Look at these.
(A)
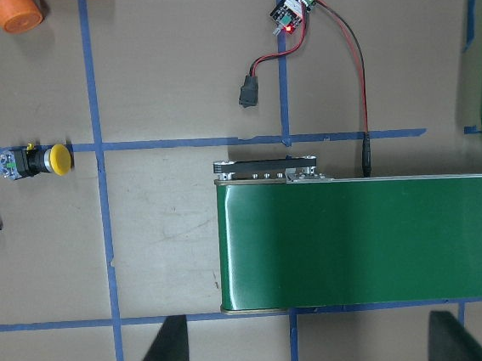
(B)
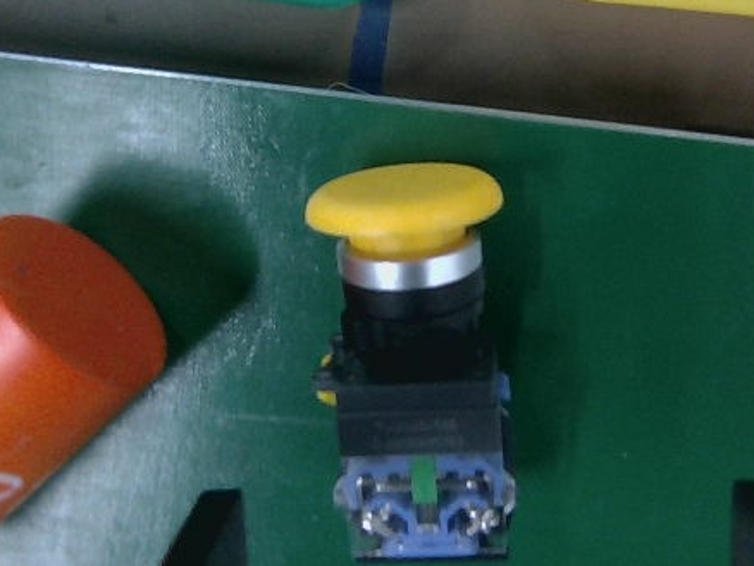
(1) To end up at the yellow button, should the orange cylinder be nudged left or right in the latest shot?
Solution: right
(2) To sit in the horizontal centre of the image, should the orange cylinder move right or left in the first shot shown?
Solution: right
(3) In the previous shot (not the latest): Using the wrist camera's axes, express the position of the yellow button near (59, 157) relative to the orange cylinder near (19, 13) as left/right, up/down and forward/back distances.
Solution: right: 3.1cm / down: 16.4cm / forward: 2.8cm
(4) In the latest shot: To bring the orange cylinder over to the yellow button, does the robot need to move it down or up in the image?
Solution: up
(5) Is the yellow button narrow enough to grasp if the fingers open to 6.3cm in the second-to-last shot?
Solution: yes
